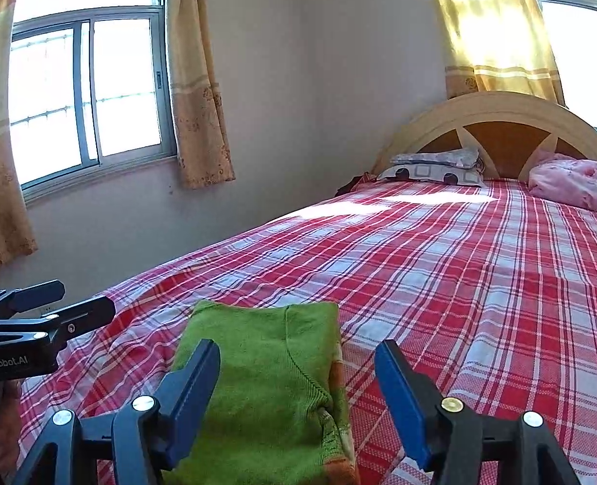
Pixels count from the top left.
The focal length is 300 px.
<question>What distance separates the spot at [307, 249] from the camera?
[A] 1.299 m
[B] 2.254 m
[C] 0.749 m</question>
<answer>[C] 0.749 m</answer>
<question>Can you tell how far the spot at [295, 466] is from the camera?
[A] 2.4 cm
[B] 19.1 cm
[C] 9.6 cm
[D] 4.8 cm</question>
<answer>[B] 19.1 cm</answer>
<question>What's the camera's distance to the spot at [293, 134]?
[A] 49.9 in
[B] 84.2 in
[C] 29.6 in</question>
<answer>[B] 84.2 in</answer>
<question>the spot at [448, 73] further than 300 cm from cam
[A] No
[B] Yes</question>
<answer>[A] No</answer>
